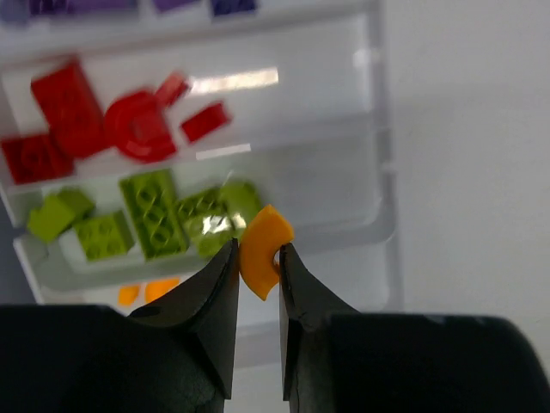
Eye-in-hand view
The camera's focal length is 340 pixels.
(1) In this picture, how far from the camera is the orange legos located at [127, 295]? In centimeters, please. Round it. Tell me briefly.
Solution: It's 27 centimeters away.
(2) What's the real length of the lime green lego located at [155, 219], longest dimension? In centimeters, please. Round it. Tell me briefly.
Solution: 6 centimeters, roughly.
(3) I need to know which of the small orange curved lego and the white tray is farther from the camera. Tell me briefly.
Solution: the white tray
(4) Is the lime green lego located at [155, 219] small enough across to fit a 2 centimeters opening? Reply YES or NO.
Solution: NO
